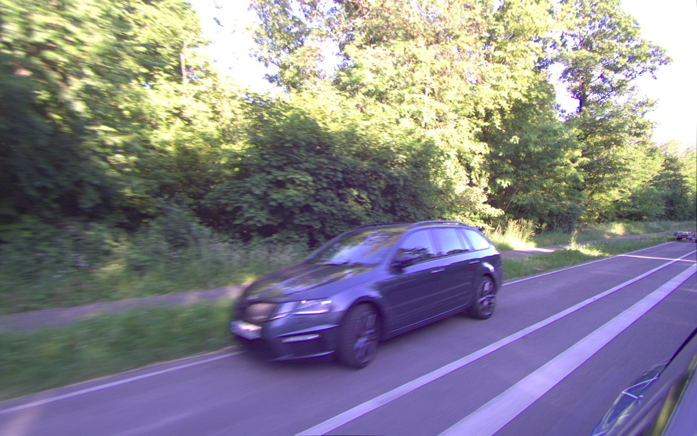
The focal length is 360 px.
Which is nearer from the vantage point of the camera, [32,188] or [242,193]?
[32,188]

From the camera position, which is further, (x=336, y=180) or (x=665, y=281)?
(x=336, y=180)

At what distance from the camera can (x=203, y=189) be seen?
1224cm

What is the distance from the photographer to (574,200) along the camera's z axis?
25.7 metres

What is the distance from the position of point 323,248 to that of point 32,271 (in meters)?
5.88

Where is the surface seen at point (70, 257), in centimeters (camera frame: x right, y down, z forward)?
(-534, 82, 705)

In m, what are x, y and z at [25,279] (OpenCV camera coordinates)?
(-5.92, 1.17, 6.70)

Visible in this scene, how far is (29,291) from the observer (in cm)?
618

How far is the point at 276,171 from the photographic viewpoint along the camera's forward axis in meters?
10.0

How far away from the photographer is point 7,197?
290 inches

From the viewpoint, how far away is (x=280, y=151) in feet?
39.6

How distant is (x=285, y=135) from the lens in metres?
10.5

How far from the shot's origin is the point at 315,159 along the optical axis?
10.5m

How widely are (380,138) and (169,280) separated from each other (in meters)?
8.58

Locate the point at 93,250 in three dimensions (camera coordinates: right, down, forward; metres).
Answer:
(-5.15, 0.72, 7.40)

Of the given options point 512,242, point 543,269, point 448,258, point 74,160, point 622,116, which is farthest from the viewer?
point 622,116

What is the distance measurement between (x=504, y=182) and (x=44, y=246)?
74.6 feet

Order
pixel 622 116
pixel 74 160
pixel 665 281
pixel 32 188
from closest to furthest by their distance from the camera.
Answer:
1. pixel 32 188
2. pixel 74 160
3. pixel 665 281
4. pixel 622 116

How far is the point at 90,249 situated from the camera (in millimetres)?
7372

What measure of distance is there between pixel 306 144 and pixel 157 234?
5792 mm

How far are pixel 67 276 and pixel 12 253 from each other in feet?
3.43

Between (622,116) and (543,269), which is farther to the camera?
(622,116)

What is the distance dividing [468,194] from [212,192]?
12655 mm
